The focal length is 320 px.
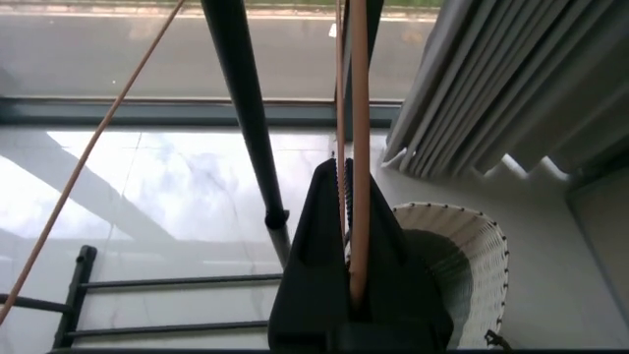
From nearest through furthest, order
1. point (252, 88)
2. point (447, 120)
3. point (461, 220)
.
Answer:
point (252, 88) → point (461, 220) → point (447, 120)

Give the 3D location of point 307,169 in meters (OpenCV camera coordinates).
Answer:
(-0.030, -0.028, 1.206)

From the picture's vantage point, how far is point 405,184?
119.0cm

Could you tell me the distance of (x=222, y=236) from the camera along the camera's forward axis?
3.594 feet

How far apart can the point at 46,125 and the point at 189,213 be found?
732 mm

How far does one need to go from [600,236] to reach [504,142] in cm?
48.0

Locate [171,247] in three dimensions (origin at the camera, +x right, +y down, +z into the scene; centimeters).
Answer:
(-49.0, 24.0, 107.7)

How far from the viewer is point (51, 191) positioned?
114.7 cm

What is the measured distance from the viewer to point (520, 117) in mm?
939

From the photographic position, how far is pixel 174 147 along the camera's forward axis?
1.233 meters

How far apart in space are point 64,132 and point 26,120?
6.12 inches

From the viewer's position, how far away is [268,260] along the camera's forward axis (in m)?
1.068

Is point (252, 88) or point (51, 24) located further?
point (51, 24)

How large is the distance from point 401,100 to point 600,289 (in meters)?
0.936

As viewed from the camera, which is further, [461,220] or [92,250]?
[92,250]

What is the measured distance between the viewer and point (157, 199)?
1145mm

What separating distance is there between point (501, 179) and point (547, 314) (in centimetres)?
47.7

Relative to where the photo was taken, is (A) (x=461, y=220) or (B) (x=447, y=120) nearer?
(A) (x=461, y=220)

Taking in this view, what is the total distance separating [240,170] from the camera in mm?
1199

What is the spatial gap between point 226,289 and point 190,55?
0.794 m

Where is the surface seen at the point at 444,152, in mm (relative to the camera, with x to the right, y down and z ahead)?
(439, -82, 1080)

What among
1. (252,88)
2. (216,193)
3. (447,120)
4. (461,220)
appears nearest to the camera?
(252,88)

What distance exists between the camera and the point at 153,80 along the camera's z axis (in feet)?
3.861
